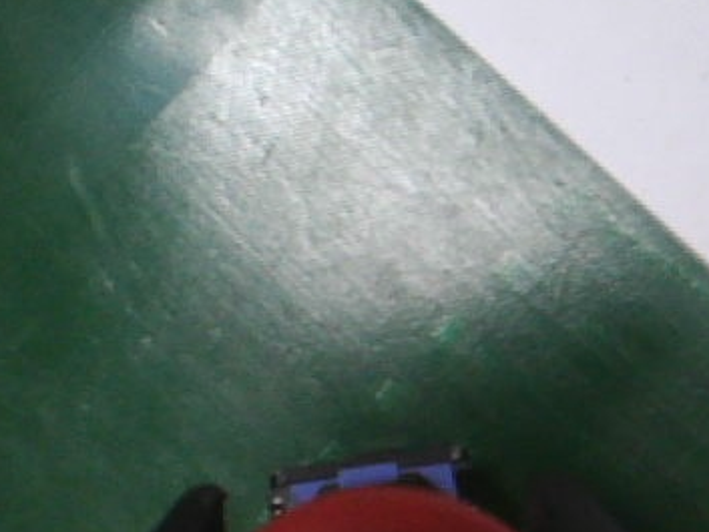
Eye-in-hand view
Prompt: Depth to the spot at pixel 589,193, please. [cm] Just the number.
Response: 16.0

Prompt: Where along the depth axis is the spot at pixel 290,416, counting from the camera? [cm] Just the number.
Response: 16.3

Prompt: Estimate how far from the lens the spot at pixel 382,276 is. [cm] Just the number.
Response: 16.4

